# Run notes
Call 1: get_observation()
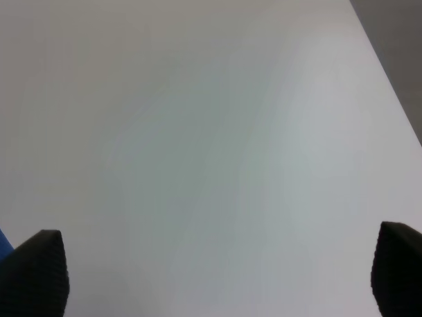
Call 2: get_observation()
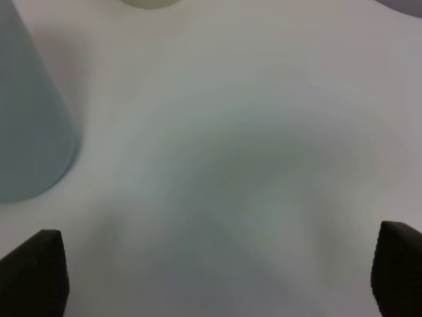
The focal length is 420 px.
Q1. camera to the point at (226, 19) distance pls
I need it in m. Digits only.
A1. 0.280

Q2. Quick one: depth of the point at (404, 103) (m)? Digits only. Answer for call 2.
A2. 0.237

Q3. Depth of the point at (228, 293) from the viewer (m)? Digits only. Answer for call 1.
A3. 0.331

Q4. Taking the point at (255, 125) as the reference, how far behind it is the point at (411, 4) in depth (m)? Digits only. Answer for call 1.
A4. 0.318

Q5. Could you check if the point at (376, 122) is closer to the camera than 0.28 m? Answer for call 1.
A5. no

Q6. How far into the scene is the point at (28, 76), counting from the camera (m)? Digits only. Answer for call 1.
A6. 0.474

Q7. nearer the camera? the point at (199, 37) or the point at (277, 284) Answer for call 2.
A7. point at (277, 284)

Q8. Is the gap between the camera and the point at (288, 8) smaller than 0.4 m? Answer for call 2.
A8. yes

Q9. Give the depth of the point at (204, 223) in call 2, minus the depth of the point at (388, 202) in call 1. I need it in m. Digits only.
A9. -0.190

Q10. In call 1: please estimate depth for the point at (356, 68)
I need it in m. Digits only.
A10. 0.490

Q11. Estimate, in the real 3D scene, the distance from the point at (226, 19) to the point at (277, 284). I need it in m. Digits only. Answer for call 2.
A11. 0.179

